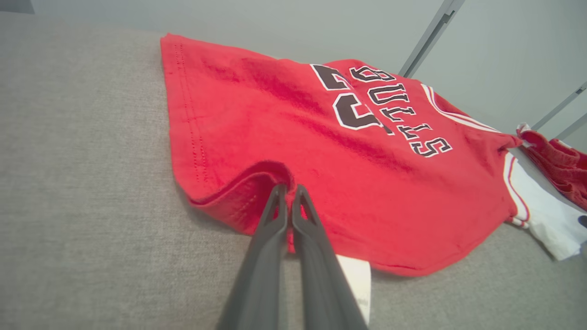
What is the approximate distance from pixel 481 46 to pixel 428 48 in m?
0.196

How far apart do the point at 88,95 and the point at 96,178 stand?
0.265 ft

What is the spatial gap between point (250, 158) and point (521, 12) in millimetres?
961

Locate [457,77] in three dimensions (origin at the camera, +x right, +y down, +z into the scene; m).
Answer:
(0.575, -0.288, 0.774)

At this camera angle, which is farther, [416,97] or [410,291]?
[416,97]

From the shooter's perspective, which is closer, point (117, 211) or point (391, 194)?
point (117, 211)

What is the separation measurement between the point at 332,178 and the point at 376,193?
0.113 ft

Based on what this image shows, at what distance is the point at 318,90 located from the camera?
209mm

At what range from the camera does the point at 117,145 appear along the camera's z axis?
13.4cm

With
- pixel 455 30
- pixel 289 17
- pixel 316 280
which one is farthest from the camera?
pixel 455 30

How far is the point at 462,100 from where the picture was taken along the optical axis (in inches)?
33.89

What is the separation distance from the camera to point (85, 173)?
0.117m

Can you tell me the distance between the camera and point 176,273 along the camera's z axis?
10.1 cm

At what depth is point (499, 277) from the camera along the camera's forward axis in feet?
0.526

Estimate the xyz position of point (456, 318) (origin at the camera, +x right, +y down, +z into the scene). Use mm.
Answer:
(99, 96, 131)

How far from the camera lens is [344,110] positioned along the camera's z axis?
20.7 cm

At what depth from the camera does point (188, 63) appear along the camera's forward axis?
0.206m

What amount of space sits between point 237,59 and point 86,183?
0.518 ft

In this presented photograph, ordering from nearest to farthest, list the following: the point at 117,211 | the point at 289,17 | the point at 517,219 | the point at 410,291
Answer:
the point at 117,211 → the point at 410,291 → the point at 517,219 → the point at 289,17

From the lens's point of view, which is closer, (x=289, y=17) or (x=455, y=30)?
(x=289, y=17)

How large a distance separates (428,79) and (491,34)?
0.705ft

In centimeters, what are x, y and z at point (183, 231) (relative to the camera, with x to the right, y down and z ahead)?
(-5.5, 3.6, 11.3)

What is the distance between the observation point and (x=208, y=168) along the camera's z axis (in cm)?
13.7
